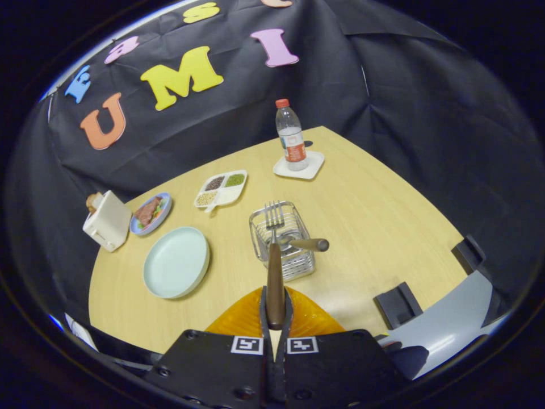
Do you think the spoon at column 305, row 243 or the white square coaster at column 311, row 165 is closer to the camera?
The spoon, it seems.
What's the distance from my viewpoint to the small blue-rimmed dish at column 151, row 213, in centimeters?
Depth: 54.5 centimeters.
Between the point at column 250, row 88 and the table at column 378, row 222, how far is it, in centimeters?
Estimated: 82.1 centimeters.
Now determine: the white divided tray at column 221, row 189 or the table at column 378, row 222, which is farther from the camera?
It would be the white divided tray.
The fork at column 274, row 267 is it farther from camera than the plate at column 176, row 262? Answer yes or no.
No
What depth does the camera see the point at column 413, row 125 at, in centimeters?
56.0 centimeters, roughly.
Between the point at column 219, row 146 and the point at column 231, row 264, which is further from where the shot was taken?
The point at column 219, row 146.
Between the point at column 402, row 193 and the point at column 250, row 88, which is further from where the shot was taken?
The point at column 250, row 88 is the farther one.
